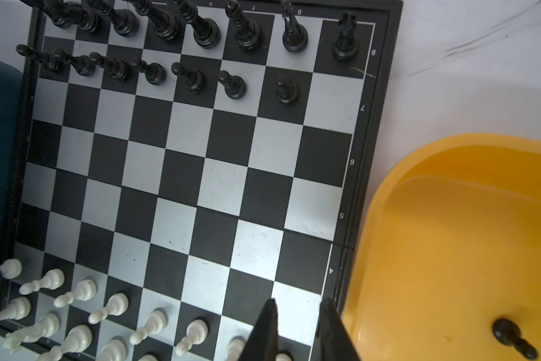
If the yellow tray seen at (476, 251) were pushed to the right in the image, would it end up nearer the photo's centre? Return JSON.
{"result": "no"}
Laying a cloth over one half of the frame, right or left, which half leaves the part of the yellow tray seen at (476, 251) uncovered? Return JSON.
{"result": "left"}
